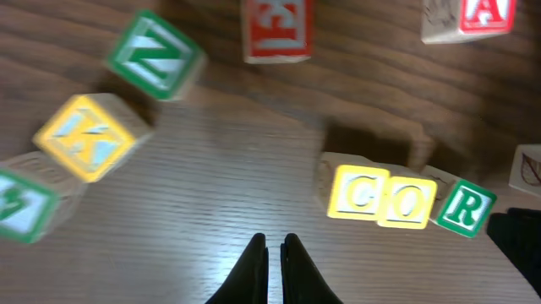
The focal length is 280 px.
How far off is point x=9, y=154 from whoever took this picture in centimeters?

14.8 cm.

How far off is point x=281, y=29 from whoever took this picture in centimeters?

12.4 cm.

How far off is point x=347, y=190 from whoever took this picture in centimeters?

14.6 cm.

